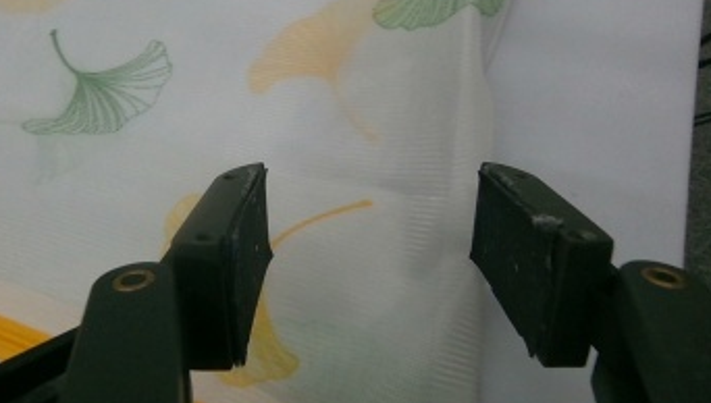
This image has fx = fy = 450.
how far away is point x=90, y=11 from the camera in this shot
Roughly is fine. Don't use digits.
seventeen centimetres
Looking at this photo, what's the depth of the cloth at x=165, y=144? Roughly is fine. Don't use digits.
fifteen centimetres
